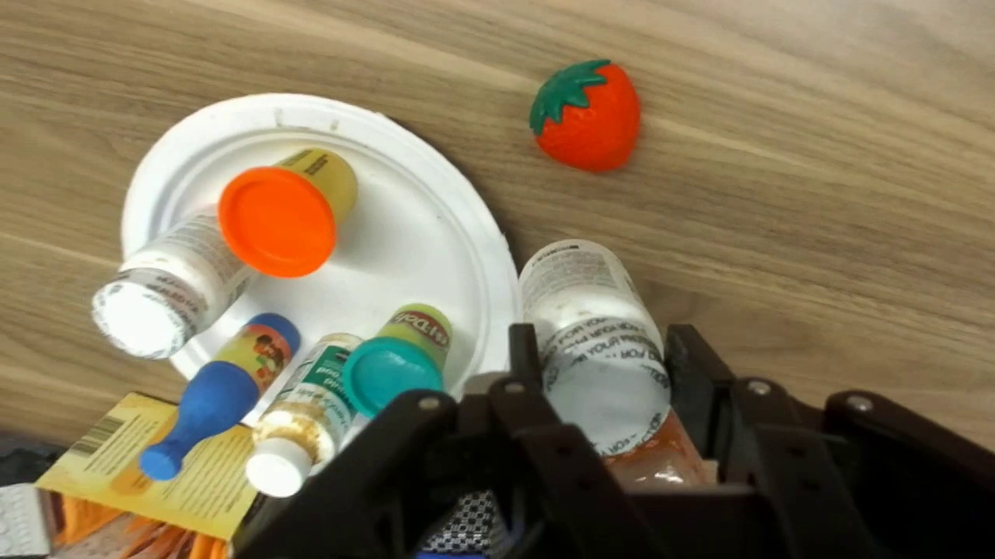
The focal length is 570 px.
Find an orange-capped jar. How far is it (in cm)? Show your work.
Pixel: (278, 221)
Edge pixels: (274, 165), (313, 271)
Span in the image = √((313 - 274)² + (271 - 165)²) = 113 px
Actual span ≈ 4.8 cm
Distance from the camera = focal length · actual span / span in the image = 570 · 4.8 / 113 = 24.2 cm
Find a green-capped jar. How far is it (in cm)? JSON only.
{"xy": [392, 373], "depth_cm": 28.0}
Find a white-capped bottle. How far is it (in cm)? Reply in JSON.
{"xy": [303, 419], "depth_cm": 27.2}
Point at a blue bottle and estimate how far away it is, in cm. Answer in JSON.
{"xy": [222, 392], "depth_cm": 27.9}
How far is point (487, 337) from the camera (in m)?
0.306
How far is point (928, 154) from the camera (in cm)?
25.5
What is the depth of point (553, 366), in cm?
16.4
